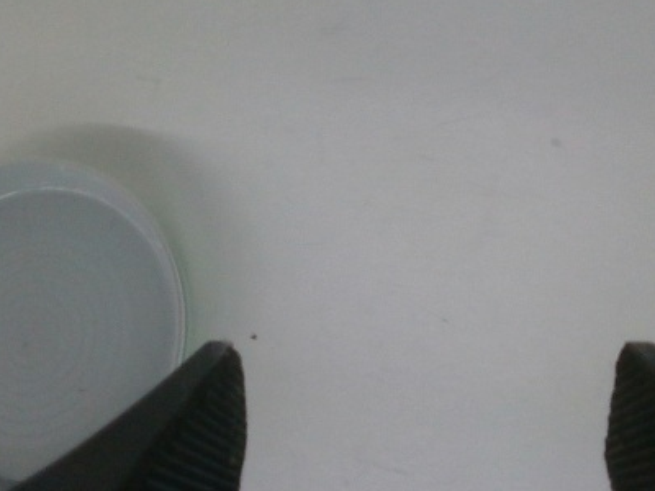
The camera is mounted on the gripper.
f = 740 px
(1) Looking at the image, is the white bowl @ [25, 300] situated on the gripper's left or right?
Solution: From what I can see, left.
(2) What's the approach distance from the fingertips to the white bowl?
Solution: About 253 mm, forward only.
